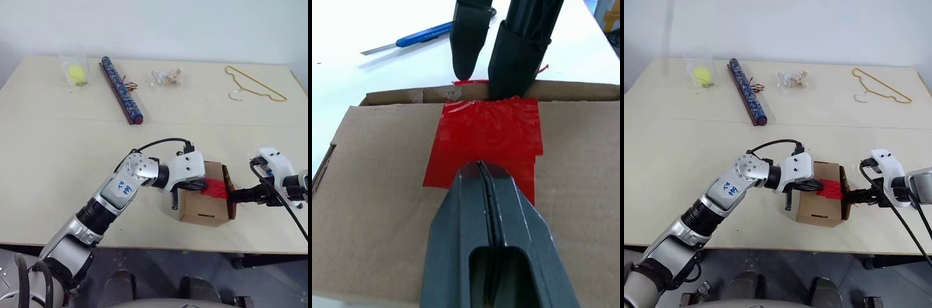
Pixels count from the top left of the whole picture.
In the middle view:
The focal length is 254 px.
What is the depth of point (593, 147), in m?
0.109
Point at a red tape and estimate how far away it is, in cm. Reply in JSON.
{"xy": [486, 138], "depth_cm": 11.7}
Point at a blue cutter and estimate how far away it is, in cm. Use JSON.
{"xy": [423, 37], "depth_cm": 26.5}
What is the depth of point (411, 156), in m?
0.118
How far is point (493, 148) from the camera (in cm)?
11.3
